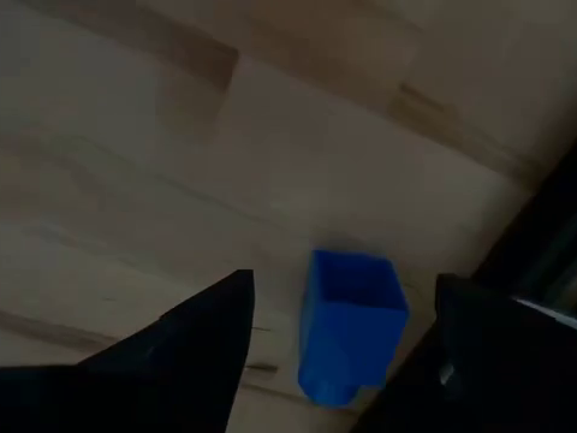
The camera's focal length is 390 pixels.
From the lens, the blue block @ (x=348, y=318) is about 5 in away.
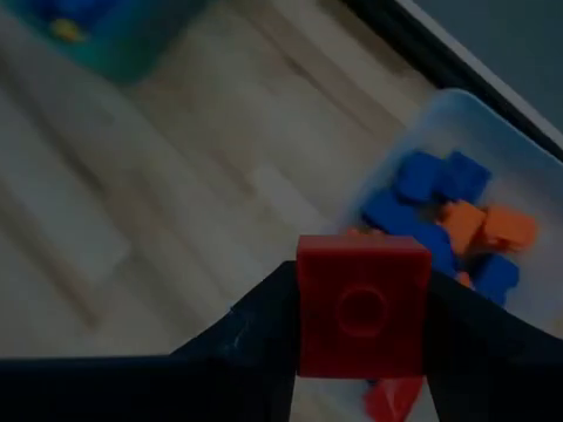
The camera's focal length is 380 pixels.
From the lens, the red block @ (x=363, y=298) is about 3 in away.
